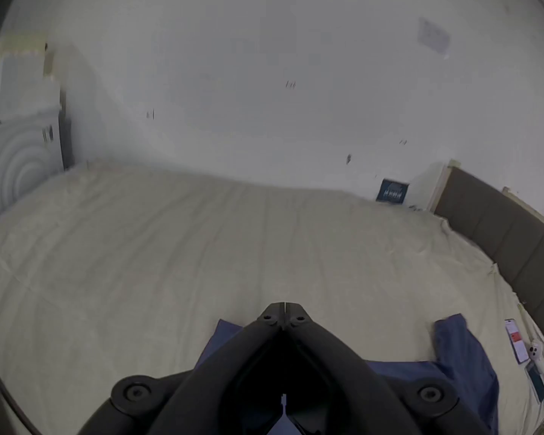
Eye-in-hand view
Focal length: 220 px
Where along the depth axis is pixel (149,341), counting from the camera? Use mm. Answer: 274
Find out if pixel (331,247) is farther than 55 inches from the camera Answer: No
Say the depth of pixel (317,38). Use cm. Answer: 67.2
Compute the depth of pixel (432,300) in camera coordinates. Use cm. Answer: 42.7
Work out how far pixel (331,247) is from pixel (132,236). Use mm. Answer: 528
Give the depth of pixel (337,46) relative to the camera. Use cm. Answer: 68.6
